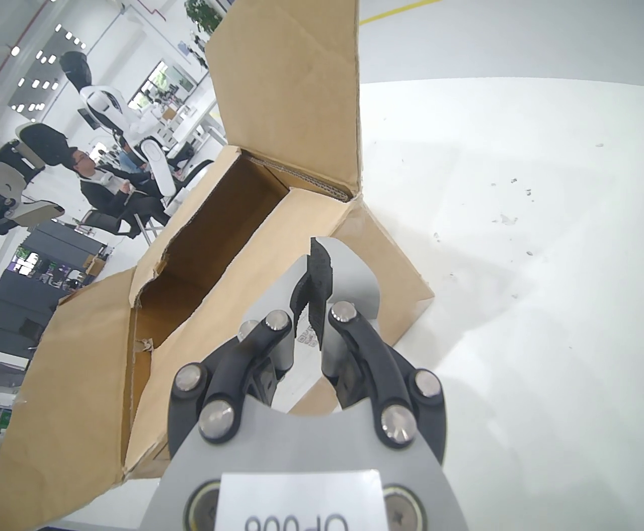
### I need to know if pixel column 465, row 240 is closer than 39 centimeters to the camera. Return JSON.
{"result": true}

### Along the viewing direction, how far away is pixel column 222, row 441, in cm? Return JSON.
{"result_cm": 5.3}

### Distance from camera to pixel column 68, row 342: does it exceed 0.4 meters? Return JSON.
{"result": false}

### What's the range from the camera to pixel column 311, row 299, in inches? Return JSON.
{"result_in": 4.6}

